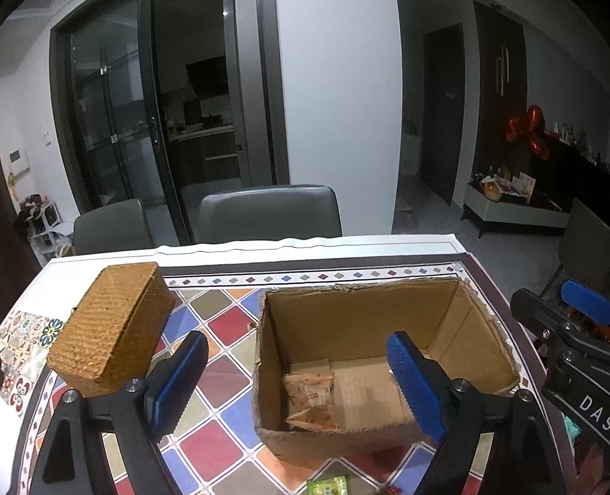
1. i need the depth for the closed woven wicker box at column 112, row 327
0.278 metres.
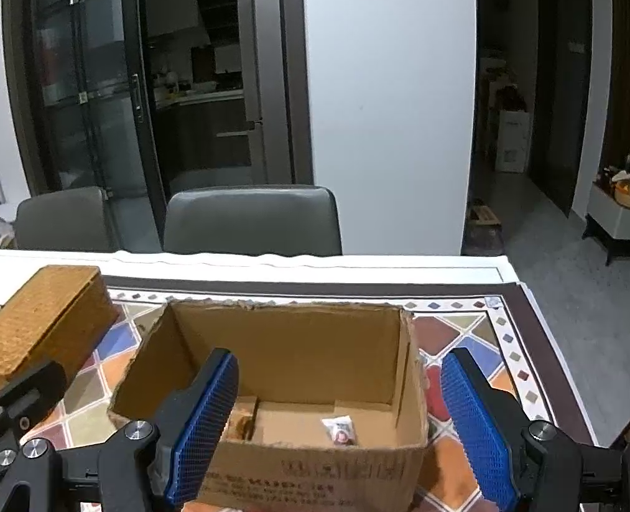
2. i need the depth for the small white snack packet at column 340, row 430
0.368 metres.
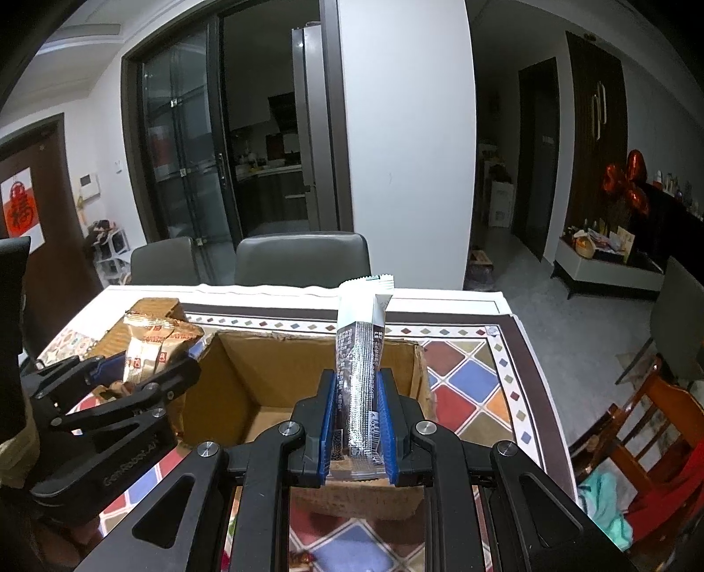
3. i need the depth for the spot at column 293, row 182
3.083 metres.
